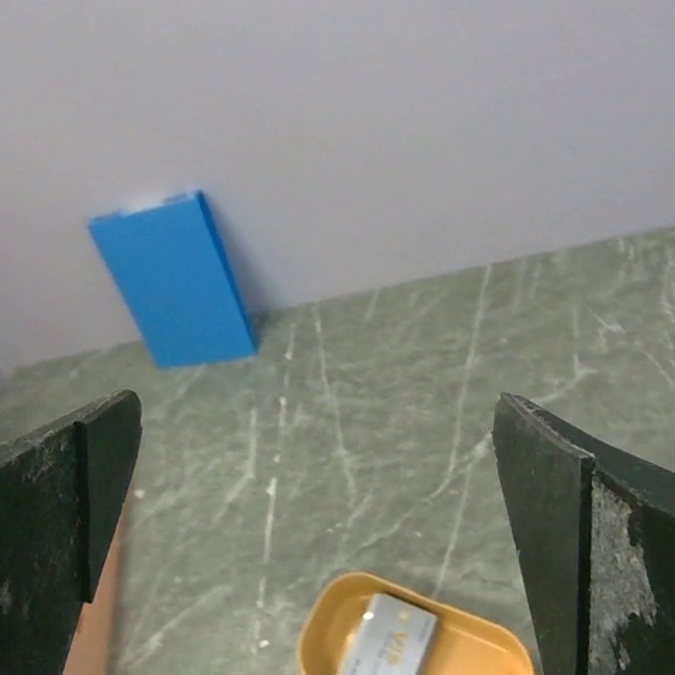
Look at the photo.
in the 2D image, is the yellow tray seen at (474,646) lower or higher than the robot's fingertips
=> The yellow tray seen at (474,646) is lower in the 2D image.
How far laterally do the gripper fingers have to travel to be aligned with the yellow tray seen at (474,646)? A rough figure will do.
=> Should be 119 mm right.
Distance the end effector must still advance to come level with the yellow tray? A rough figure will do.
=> Still 46 mm.
